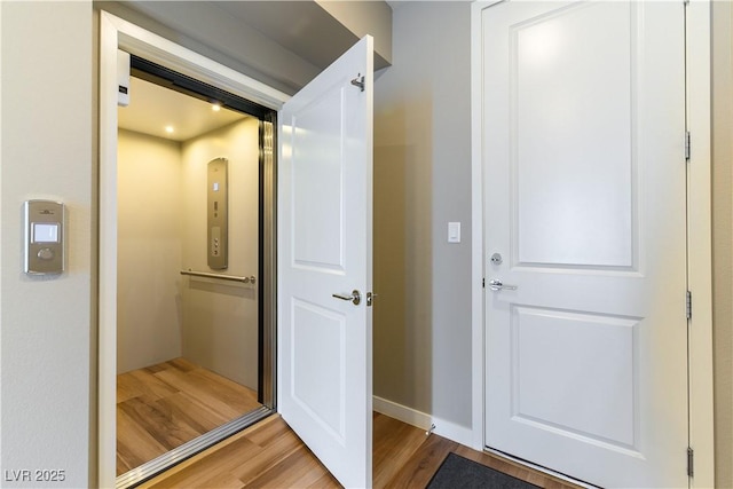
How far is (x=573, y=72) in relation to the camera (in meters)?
1.45

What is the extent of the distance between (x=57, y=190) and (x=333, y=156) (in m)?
1.01

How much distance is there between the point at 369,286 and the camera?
1.32 metres

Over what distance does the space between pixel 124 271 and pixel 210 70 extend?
87.7 inches

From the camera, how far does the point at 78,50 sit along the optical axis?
108 centimetres

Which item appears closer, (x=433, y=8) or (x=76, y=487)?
(x=76, y=487)

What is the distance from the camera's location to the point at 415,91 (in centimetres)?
194

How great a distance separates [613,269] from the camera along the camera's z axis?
1.38 metres

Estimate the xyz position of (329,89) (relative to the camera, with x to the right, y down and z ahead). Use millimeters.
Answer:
(-181, -754, 1524)

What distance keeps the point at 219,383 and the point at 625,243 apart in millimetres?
2888

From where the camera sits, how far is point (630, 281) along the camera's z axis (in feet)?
4.39

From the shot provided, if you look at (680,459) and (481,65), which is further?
(481,65)

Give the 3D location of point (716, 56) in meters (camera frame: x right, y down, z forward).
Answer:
(1.32, -0.71, 1.18)

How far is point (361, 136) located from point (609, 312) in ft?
4.36

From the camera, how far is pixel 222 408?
85.4 inches

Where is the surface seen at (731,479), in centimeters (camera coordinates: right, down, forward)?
(136, 87, 116)

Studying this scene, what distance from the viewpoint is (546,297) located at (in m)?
1.51

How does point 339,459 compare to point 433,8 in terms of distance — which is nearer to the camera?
point 339,459

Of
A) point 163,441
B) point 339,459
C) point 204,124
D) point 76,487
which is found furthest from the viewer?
point 204,124

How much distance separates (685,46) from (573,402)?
156cm

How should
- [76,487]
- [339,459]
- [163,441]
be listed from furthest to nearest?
1. [163,441]
2. [339,459]
3. [76,487]

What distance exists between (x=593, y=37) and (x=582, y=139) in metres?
0.45

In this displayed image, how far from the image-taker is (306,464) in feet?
5.23
